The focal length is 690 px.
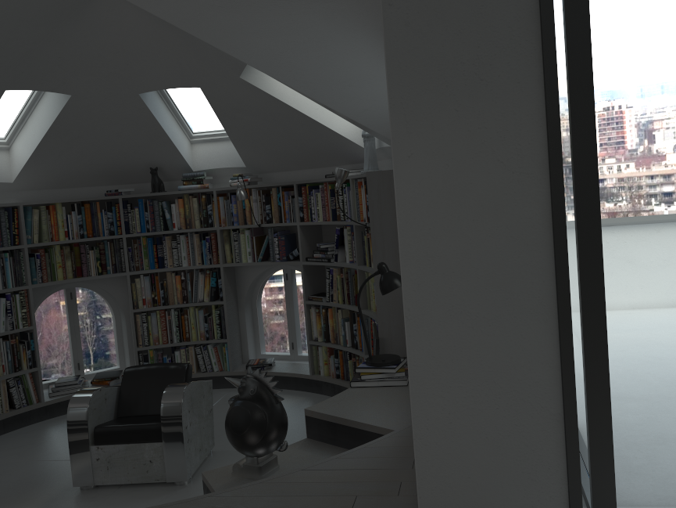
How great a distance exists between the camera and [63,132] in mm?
6319

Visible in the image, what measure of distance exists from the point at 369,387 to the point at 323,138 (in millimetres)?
2609

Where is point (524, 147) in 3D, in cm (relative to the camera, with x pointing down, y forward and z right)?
(-36, 229, 63)

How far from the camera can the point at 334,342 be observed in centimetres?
651

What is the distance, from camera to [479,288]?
237cm

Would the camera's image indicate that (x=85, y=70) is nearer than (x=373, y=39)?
No

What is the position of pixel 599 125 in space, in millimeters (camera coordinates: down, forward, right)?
(-3313, 17611, 6770)

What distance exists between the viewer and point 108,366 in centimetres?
2409

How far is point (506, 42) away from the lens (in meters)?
2.27

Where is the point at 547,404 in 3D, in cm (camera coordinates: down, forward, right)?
(51, 237, 72)

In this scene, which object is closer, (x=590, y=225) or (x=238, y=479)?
(x=590, y=225)

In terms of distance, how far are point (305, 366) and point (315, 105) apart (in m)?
2.74

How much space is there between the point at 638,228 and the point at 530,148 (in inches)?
164

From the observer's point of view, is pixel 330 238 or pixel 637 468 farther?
pixel 330 238

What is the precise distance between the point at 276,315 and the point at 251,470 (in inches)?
969

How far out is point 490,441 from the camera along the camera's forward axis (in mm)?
2419

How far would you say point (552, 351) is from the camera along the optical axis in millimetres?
2345

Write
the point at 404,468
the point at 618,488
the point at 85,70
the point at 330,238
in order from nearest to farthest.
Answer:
the point at 618,488, the point at 404,468, the point at 85,70, the point at 330,238

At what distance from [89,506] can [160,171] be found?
11.7 feet

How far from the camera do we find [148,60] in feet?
19.0

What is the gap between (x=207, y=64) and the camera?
18.6 ft

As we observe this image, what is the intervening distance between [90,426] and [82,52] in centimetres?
290

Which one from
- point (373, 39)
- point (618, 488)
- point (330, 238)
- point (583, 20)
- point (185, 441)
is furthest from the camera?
point (330, 238)
